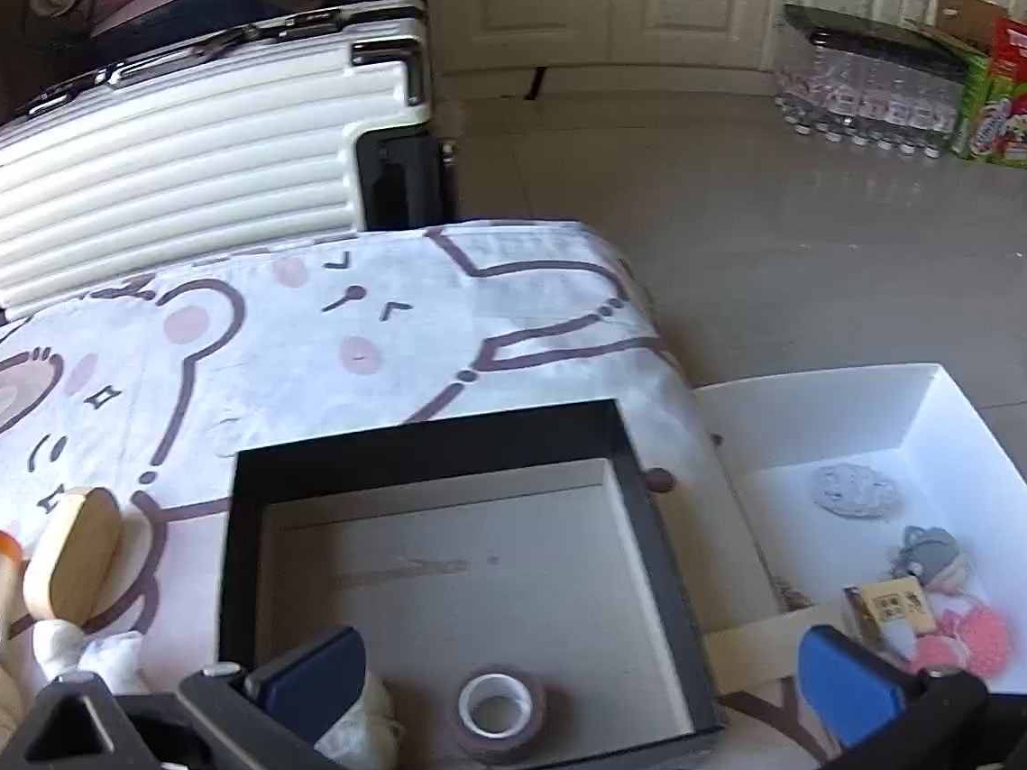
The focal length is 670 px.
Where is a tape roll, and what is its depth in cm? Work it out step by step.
Pixel: (500, 709)
Edge pixels: (453, 715), (545, 715)
Span in pixels = 545 - 453 = 92 px
Physical span ≈ 4.0 cm
Depth = focal length · physical span / span in pixels = 670 · 4.0 / 92 = 29.1 cm
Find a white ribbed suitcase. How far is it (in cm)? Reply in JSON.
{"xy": [270, 131], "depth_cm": 46.1}
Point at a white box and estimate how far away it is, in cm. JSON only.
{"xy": [901, 420], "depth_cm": 60.6}
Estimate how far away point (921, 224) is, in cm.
101.4
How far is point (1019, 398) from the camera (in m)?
0.74
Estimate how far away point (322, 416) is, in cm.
41.8
